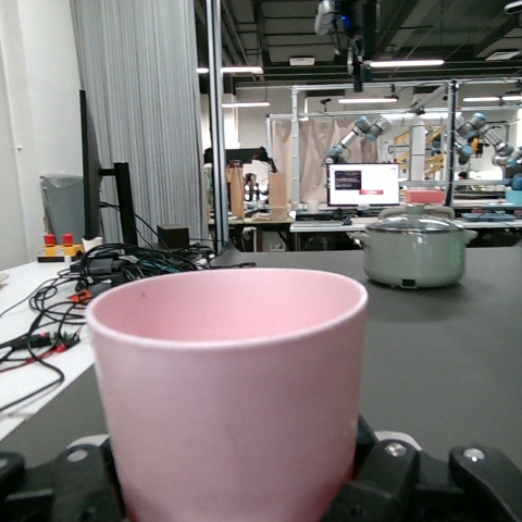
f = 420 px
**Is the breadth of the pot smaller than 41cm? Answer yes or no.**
Yes.

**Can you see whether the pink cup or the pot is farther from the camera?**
The pot.

